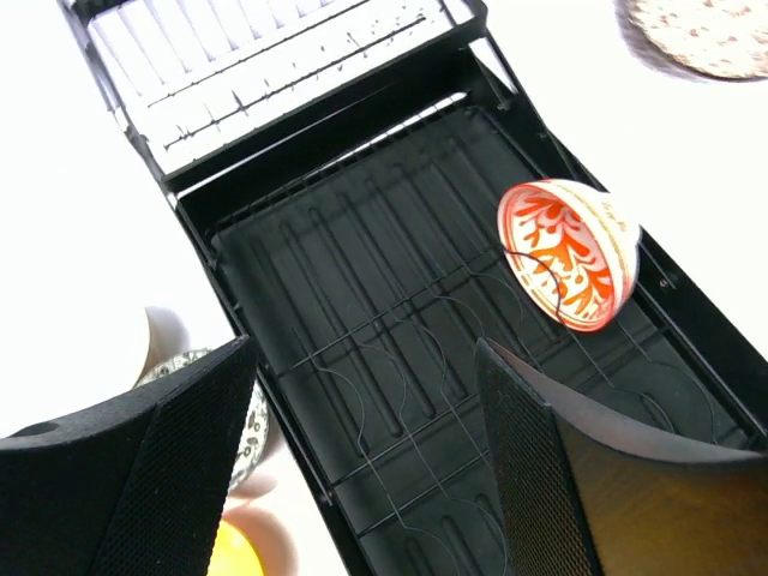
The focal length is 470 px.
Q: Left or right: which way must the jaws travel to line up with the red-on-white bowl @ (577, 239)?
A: right
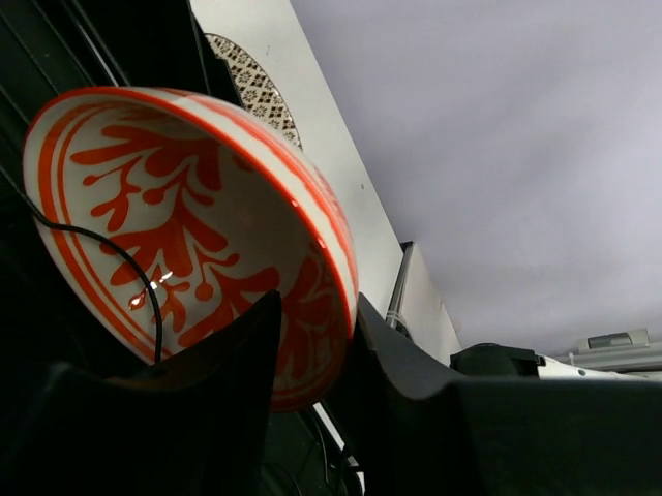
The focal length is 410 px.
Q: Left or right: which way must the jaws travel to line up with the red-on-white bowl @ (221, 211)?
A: left
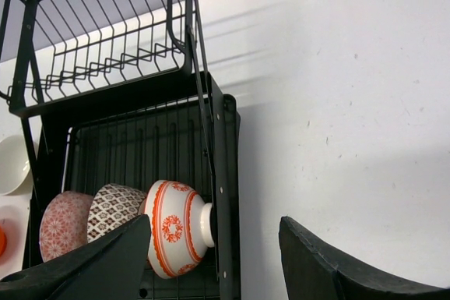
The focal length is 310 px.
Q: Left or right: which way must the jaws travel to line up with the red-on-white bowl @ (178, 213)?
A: left
